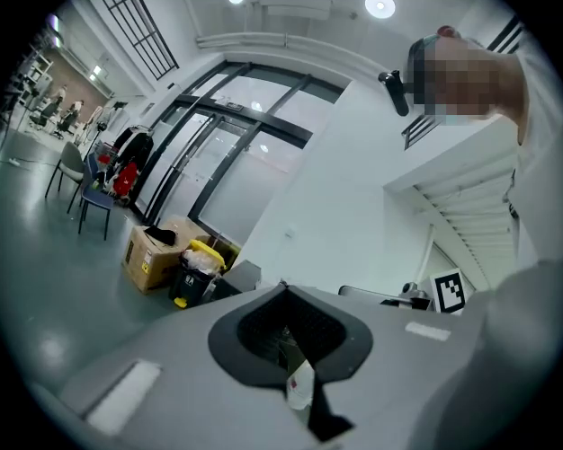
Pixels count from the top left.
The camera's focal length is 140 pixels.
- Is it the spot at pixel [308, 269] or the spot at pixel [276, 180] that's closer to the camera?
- The spot at pixel [308, 269]
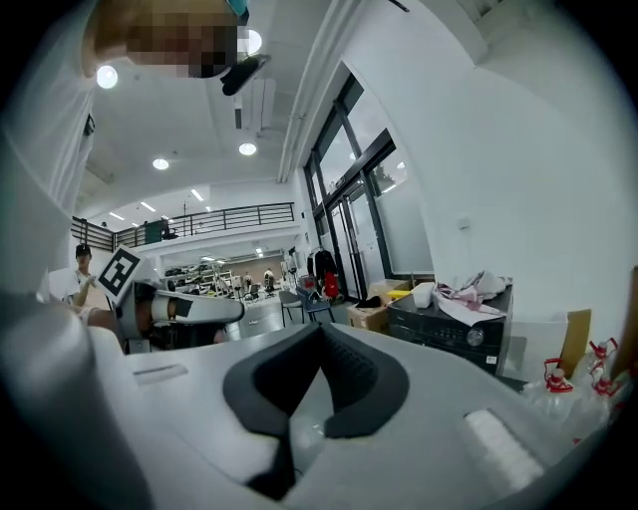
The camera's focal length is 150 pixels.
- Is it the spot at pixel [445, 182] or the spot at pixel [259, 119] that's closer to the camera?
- The spot at pixel [445, 182]
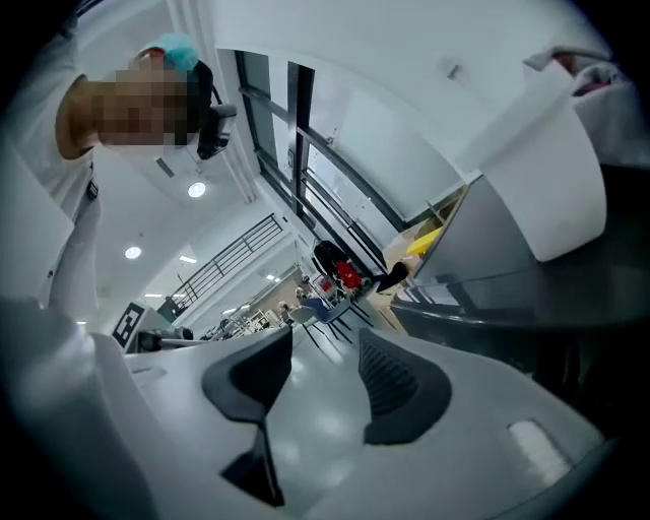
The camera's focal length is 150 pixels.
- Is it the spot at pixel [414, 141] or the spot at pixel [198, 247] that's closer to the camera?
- The spot at pixel [414, 141]
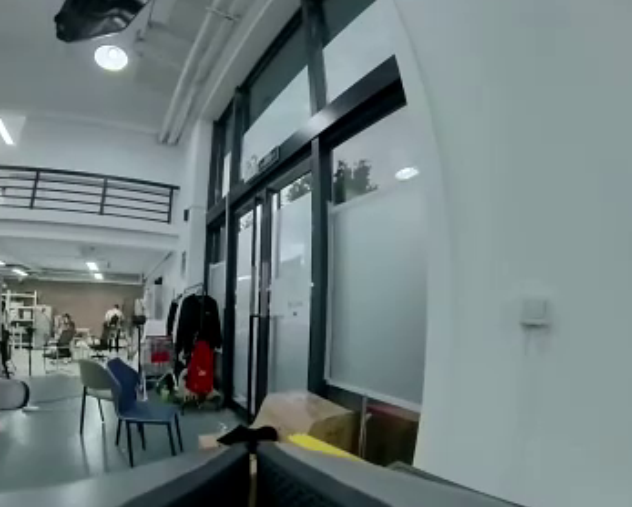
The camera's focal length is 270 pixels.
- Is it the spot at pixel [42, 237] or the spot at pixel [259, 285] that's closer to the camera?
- The spot at pixel [259, 285]
